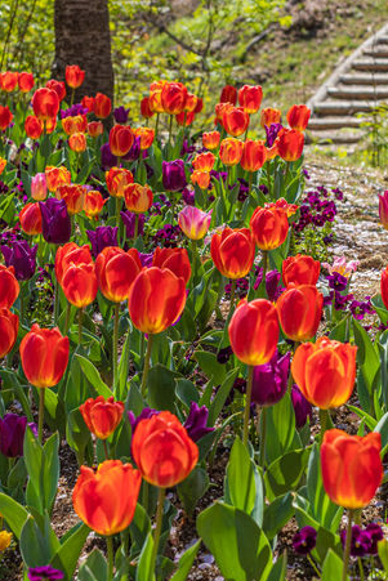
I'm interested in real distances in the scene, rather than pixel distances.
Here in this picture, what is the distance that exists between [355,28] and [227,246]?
11189mm

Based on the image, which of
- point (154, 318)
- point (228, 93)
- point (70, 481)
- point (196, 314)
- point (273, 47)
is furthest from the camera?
point (273, 47)

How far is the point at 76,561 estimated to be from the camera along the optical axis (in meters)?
1.84

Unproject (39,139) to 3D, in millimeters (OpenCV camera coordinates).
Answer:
(-722, -705, 4503)

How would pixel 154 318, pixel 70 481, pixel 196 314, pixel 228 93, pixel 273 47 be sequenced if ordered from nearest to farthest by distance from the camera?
pixel 154 318
pixel 70 481
pixel 196 314
pixel 228 93
pixel 273 47

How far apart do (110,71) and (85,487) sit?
169 inches

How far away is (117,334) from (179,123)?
66.9 inches

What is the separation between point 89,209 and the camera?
2954mm

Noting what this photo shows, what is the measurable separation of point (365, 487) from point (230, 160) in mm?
2029

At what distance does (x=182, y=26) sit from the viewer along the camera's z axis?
33.3 feet

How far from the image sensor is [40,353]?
194 centimetres

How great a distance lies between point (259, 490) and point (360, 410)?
1.33 feet

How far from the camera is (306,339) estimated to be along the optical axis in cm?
215

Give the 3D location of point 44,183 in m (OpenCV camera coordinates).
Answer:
(-0.50, -0.36, 3.23)

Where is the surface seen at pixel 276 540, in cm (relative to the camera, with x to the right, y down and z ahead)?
(18, 53, 210)

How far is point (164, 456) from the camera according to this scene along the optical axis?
1497 mm

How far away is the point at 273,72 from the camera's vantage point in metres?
12.2

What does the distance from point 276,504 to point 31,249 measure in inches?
53.8

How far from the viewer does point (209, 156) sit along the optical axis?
3.43 m

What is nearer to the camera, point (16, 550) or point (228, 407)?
point (16, 550)

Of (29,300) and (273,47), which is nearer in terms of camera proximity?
(29,300)

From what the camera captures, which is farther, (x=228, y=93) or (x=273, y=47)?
(x=273, y=47)

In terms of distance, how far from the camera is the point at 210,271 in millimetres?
2969
